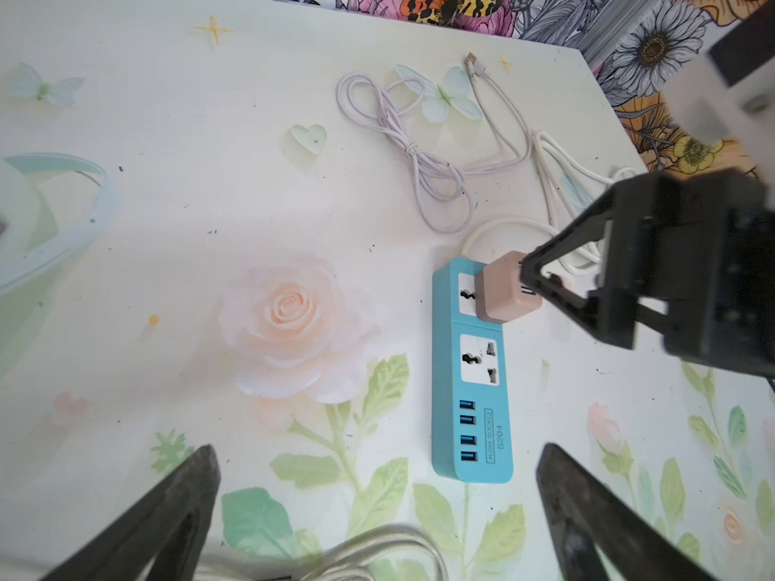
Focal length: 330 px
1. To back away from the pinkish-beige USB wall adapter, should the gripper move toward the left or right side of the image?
Left
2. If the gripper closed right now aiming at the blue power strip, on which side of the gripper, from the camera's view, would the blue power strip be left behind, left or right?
Right
